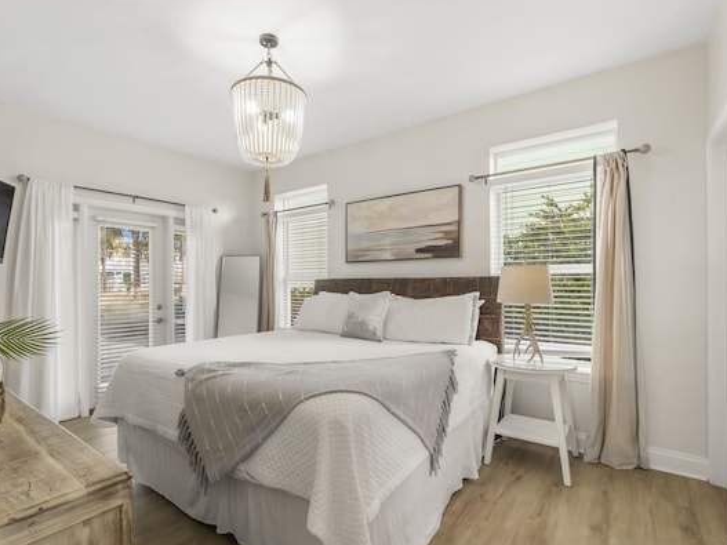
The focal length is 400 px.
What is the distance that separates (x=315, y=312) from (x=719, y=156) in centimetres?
295

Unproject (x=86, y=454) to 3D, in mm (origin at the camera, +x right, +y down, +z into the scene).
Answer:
(-640, 419, 900)

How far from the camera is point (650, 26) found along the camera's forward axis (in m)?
2.42

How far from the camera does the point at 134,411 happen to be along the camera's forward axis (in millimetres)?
2170

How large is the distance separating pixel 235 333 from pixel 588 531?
148 inches

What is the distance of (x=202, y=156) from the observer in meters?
4.55

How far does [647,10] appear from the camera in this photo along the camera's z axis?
228 centimetres

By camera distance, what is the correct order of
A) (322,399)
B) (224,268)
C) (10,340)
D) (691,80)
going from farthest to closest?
(224,268) > (691,80) > (322,399) > (10,340)

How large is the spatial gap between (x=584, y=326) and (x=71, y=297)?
422cm

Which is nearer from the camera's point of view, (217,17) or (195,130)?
(217,17)

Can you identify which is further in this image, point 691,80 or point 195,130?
point 195,130

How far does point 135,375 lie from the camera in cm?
221

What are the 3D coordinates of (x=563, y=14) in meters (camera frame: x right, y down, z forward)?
(1.09, -1.42, 2.29)

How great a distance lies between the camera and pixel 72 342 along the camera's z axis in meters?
3.48

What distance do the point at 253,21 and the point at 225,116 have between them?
140 cm

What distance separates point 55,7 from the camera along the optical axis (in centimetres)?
210

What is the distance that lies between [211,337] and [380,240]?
2309 mm

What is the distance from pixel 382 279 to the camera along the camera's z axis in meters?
3.80

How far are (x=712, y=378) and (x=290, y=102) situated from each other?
2.90m

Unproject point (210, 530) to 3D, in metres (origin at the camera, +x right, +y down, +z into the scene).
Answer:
(-0.75, 1.27, 1.94)

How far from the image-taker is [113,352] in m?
3.93

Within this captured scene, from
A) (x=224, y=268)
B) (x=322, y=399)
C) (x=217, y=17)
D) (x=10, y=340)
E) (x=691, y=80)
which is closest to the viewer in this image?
(x=10, y=340)

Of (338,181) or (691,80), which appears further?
(338,181)
